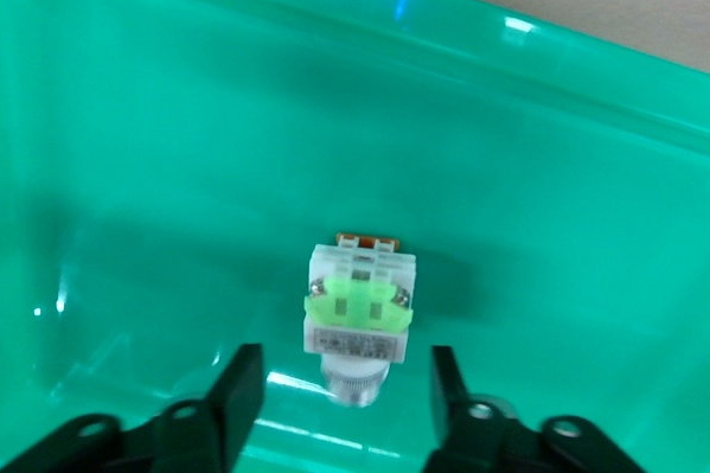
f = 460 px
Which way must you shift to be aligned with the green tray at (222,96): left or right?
Left

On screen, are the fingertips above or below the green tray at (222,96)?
Below

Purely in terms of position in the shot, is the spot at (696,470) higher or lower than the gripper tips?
Lower

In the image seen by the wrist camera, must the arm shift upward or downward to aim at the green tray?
Up

